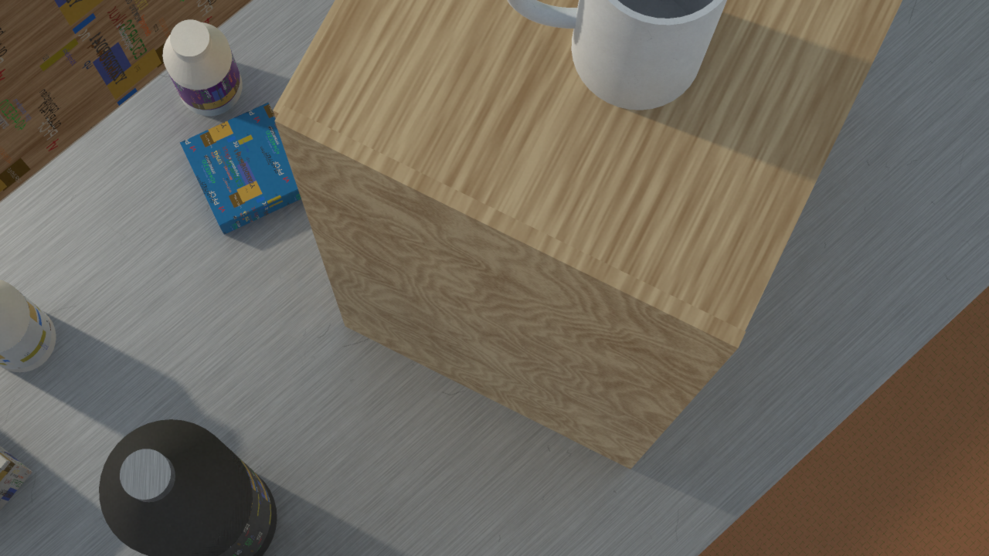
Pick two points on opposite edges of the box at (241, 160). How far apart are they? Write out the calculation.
Real size ≈ 8.2 cm
Edges: (224, 122), (266, 214)
Apparent size = √((266 − 224)² + (214 − 122)²) = 101 px
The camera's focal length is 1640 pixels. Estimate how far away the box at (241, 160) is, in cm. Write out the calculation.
Depth = focal length × real size / apparent size = 1640 × 8.2 / 101 = 133.1 cm
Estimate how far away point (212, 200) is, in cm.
130.2
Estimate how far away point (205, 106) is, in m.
1.324
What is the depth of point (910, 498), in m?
2.223
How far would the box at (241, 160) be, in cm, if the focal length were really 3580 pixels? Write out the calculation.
Depth = focal length × real size / apparent size = 3580 × 8.2 / 101 = 290.7 cm
